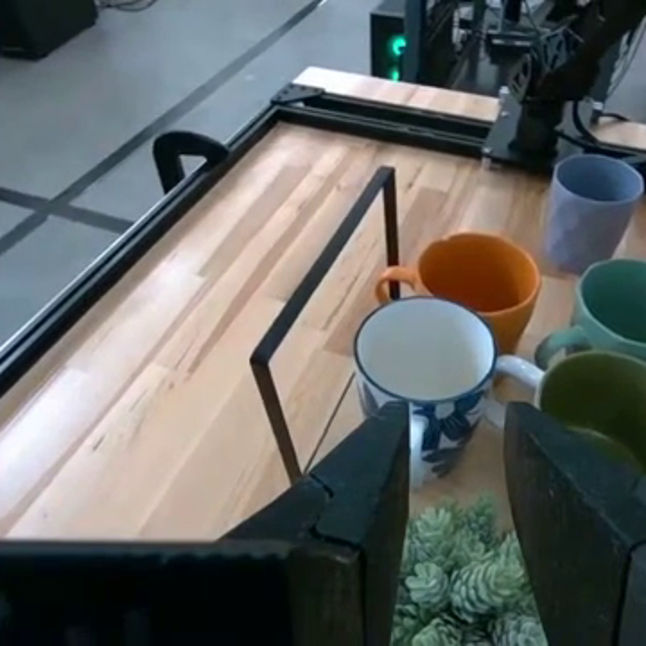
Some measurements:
Q1. Which side of the blue-rimmed white patterned mug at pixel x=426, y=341 would you tap to send it away from the middle of the picture, left or right?
a) left b) right
A1. a

Q2. Is the blue-rimmed white patterned mug more or less of a hazard to an arm working on the right side of the view than to one on the left?
a) more b) less
A2. a

